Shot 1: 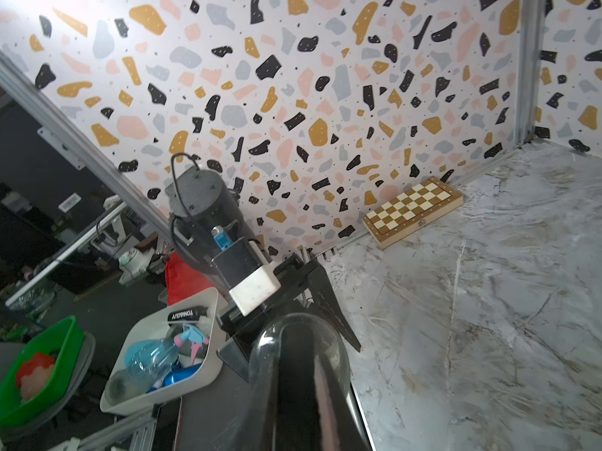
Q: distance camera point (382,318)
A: approximately 576 millimetres
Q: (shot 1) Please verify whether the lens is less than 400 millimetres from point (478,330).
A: nope
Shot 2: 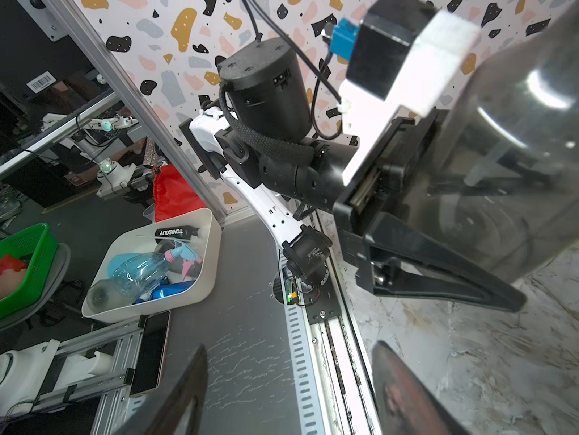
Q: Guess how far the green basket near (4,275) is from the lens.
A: approximately 865 millimetres
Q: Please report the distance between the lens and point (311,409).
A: approximately 421 millimetres
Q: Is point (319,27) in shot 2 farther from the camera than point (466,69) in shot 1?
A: nope
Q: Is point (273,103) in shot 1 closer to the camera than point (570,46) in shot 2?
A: nope
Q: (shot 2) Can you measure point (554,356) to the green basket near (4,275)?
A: approximately 1498 millimetres
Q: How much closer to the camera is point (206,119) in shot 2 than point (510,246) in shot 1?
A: 229 millimetres
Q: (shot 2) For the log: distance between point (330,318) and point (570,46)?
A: approximately 490 millimetres
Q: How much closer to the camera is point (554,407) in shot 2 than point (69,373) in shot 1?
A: 678 millimetres
